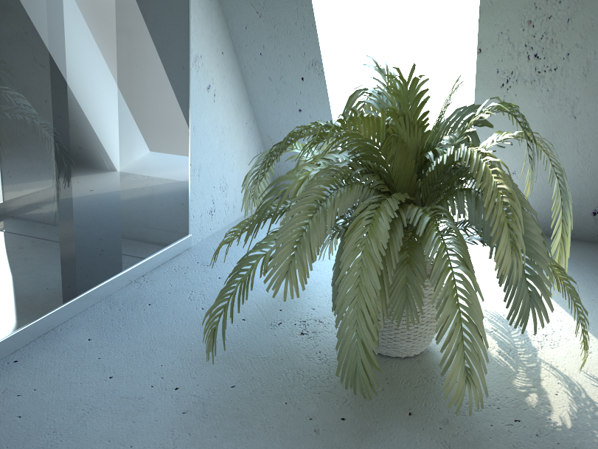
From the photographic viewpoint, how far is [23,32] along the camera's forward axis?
1.79 m

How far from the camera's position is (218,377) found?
187cm

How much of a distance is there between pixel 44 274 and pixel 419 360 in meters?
1.17

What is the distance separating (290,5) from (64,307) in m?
1.47

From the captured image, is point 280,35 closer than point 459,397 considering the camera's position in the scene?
No

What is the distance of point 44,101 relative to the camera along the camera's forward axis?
6.24 feet

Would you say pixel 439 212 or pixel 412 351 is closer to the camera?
pixel 439 212

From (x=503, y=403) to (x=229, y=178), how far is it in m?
1.77

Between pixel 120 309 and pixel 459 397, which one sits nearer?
pixel 459 397

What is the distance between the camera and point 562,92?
2.58m

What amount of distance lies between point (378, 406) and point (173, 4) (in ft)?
5.36

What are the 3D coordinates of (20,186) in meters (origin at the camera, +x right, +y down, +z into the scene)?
(-0.78, -0.11, 1.87)

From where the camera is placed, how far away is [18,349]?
1.96 meters

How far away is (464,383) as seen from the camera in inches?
59.0

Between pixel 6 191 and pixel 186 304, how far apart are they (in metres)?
0.74

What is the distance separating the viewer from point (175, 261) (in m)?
2.70

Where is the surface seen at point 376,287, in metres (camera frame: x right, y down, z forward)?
(0.19, 0.15, 1.58)

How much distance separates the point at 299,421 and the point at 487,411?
515mm

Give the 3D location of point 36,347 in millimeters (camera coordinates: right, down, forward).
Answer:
(-780, 366, 1976)

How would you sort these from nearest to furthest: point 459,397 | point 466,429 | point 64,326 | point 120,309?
point 459,397
point 466,429
point 64,326
point 120,309

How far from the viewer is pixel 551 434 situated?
1.67m

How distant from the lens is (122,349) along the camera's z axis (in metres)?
1.99

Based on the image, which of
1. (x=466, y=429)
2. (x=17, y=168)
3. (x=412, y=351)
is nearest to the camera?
(x=466, y=429)
